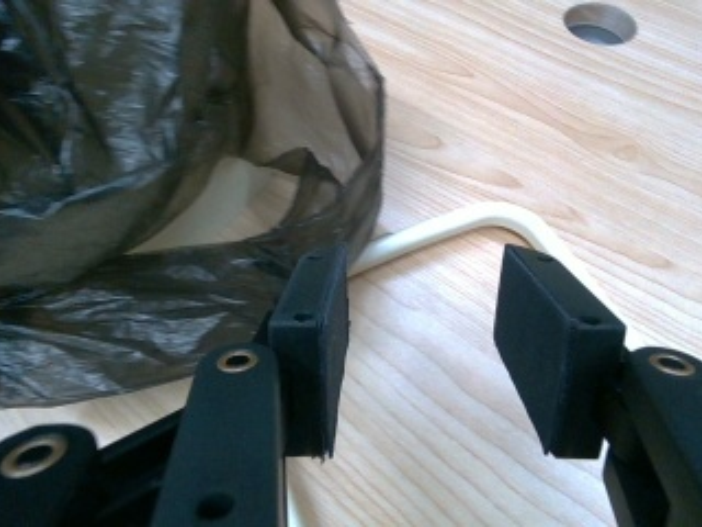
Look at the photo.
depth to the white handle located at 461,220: 229 millimetres
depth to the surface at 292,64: 204 millimetres
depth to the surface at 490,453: 185 millimetres
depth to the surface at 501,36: 320 millimetres
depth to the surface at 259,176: 255 millimetres
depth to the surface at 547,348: 78 millimetres
